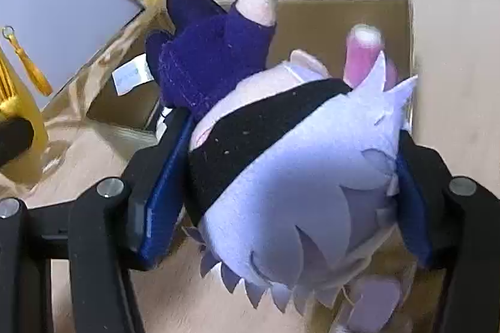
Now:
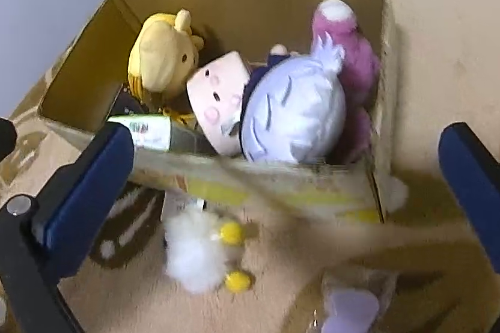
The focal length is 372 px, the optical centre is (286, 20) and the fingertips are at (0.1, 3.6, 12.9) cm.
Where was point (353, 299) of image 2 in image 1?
[377, 288]
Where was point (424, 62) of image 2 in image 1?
[434, 85]
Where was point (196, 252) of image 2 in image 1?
[238, 246]
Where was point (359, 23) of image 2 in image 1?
[385, 50]
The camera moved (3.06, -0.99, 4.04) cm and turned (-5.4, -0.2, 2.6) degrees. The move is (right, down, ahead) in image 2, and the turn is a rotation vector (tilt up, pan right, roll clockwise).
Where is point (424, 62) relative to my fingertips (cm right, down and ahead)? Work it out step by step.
Same point in image 1: (434, 85)
Lens distortion: too large to triangulate
Estimated depth ≈ 30.3 cm
Right of the camera ≈ 11.9 cm
Down from the camera ≈ 3.6 cm
From the fingertips = (right, down, depth) − fingertips = (11.9, 3.6, 30.3) − (0.1, 3.6, 12.9) = (11.8, 0.0, 17.4) cm
Between the fingers? no
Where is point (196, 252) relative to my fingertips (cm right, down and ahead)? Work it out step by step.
Same point in image 1: (238, 246)
Lens distortion: too large to triangulate
Estimated depth ≈ 20.0 cm
Right of the camera ≈ -5.8 cm
Down from the camera ≈ 14.9 cm
From the fingertips = (right, down, depth) − fingertips = (-5.8, 14.9, 20.0) − (0.1, 3.6, 12.9) = (-5.9, 11.3, 7.1) cm
Between the fingers? no
